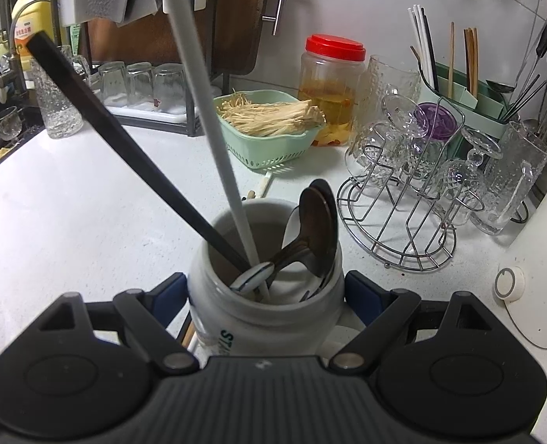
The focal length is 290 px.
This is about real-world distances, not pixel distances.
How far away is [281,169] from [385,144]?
14.6 centimetres

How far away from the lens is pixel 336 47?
34.1 centimetres

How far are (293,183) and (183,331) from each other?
23.0 centimetres

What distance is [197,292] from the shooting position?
0.378ft

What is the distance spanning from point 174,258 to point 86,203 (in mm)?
151

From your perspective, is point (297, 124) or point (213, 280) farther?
point (297, 124)

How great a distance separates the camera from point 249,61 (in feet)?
1.331

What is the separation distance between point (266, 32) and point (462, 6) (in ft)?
1.158

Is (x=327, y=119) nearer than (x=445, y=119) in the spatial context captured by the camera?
No

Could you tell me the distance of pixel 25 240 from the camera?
0.807 feet

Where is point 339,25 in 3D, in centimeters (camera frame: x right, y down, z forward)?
(11.5, -32.7, 39.4)

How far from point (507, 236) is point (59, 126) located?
78.0 centimetres

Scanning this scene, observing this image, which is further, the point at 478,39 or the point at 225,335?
the point at 478,39

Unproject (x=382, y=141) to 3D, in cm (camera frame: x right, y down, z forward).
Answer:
(12.6, -9.1, 30.8)

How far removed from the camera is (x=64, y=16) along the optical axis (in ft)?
0.983

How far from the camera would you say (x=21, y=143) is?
37.8 cm

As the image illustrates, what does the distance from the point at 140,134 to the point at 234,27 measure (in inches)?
9.12

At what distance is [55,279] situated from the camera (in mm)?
224

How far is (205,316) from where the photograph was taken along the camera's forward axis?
4.46 inches

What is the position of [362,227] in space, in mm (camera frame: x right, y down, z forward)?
(105, 7, 327)

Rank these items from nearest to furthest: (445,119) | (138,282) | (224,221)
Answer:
(224,221), (138,282), (445,119)

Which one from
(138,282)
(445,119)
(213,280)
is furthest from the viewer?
(445,119)

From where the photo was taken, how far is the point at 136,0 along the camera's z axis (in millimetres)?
301
